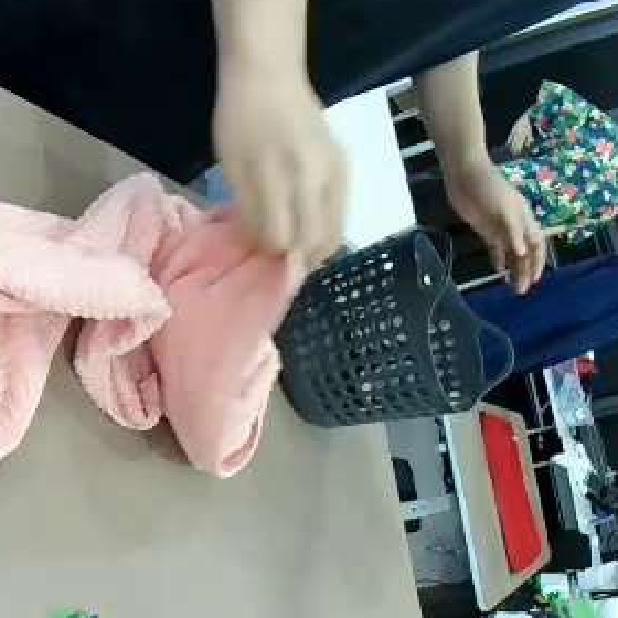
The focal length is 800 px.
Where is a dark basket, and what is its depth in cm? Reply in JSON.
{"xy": [380, 336], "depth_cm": 90.9}
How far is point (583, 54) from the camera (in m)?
3.982
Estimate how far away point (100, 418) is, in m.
0.643
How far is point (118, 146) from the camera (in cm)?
78.1
